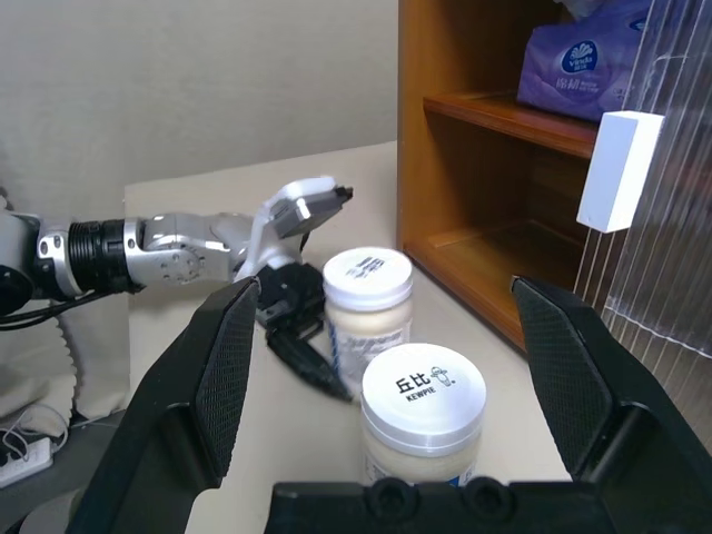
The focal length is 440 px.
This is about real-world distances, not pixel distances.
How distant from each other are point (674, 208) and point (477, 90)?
0.23 meters

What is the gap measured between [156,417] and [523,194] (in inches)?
18.62

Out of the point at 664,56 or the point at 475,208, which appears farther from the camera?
the point at 475,208

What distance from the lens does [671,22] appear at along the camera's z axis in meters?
0.19

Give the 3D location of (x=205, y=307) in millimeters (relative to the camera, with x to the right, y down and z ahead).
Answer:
(-29, 8, 89)

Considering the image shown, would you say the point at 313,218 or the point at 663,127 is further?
the point at 313,218

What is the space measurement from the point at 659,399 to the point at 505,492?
2.9cm

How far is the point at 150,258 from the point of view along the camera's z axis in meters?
0.34

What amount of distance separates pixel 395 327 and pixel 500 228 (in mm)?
260

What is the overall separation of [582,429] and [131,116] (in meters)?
1.08

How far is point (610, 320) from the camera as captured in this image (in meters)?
0.26

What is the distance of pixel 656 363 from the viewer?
0.782 ft

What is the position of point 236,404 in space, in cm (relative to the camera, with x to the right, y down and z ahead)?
(-2.3, 2.8, 8.7)

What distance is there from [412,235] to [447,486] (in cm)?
38.7

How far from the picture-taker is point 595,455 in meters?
0.07

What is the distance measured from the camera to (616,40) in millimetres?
264

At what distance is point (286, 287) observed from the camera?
31.0cm

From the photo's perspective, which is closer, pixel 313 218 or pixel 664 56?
pixel 664 56

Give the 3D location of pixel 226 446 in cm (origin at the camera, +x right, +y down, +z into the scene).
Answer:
(-2.2, 3.3, 8.0)

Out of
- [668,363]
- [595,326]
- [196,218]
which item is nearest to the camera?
[595,326]

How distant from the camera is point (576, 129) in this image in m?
0.28

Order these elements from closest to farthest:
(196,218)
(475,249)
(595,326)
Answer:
(595,326) → (196,218) → (475,249)

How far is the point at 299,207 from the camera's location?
10.82 inches
